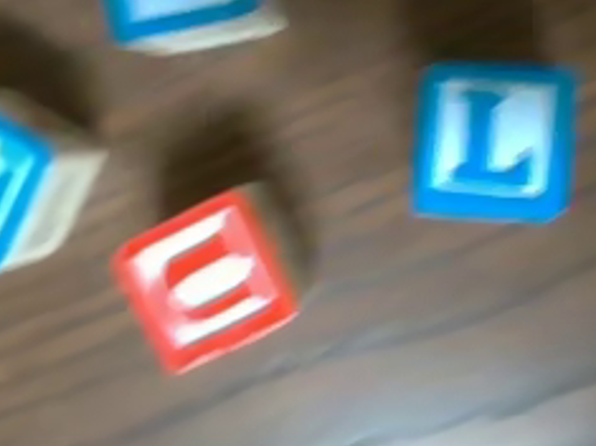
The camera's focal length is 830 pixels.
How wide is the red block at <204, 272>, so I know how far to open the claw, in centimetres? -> 3.5
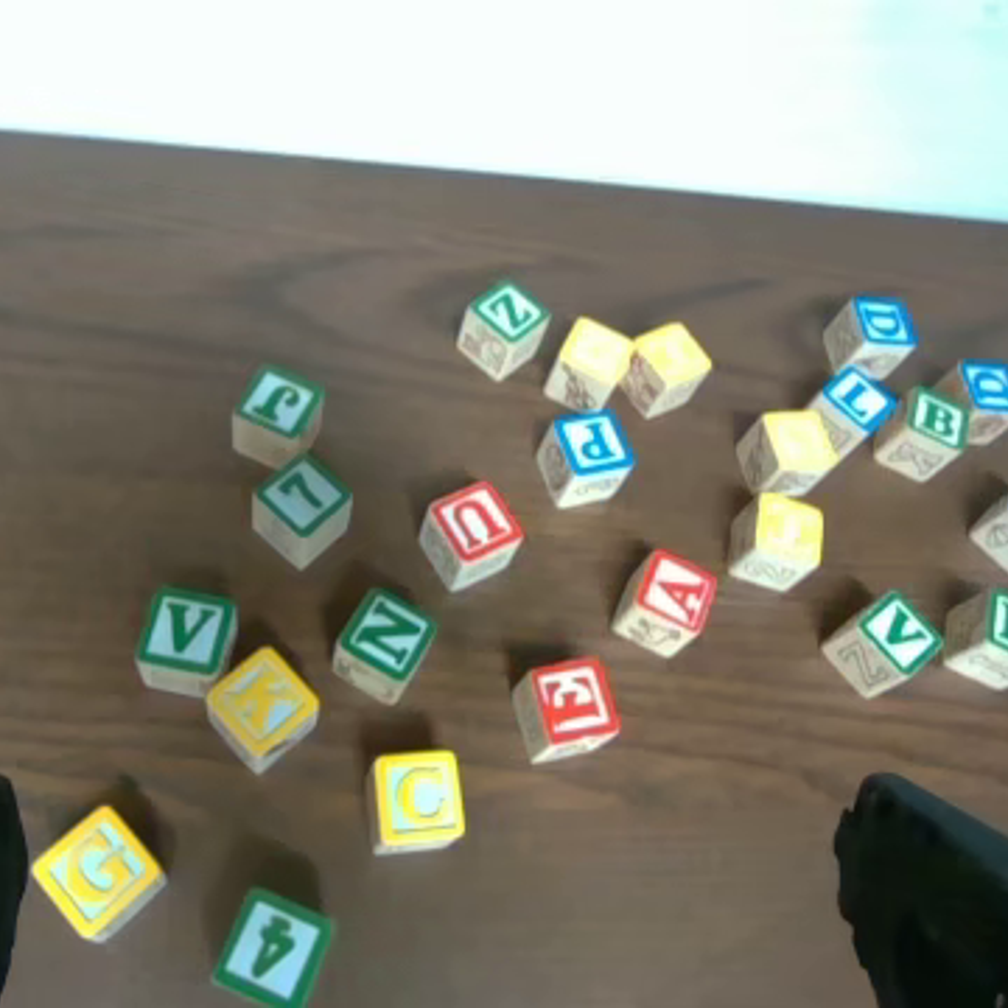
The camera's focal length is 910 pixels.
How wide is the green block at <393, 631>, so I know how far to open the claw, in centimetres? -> 2.9
